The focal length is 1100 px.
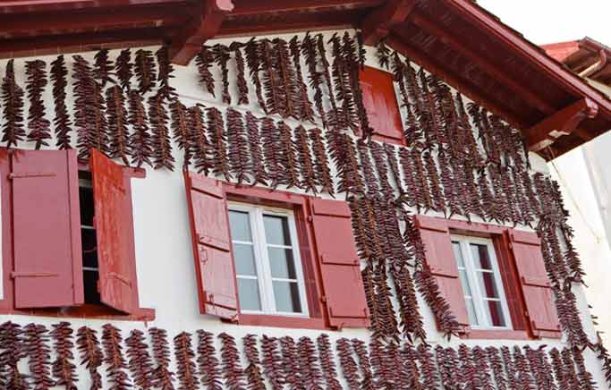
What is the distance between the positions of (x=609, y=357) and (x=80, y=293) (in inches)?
251

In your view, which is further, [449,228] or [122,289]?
[449,228]

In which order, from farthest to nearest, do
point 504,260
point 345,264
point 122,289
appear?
point 504,260 → point 345,264 → point 122,289

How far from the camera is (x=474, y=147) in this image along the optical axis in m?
11.3

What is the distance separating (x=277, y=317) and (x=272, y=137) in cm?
164

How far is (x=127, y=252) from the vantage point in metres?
7.73

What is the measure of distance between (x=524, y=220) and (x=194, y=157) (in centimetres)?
412

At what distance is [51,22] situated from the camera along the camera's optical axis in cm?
795

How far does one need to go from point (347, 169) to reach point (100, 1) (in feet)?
9.31

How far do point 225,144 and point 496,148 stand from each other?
3.74m

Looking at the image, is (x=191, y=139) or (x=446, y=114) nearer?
(x=191, y=139)

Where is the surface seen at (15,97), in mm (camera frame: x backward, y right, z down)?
(-7793, -2047, -686)

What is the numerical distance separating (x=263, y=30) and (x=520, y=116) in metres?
3.53

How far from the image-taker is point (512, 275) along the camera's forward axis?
35.1ft

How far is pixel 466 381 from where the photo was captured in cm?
948

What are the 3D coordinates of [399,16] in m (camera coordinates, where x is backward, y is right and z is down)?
(-10.58, 0.90, -1.71)

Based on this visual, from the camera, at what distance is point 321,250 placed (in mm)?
8992

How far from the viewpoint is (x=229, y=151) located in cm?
883

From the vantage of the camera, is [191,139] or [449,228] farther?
[449,228]

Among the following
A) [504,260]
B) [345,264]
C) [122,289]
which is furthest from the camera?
[504,260]

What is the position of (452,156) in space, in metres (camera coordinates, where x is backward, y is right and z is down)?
(-10.93, 1.45, -0.38)

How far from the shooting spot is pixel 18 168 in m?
7.49

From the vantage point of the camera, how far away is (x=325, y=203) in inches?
364
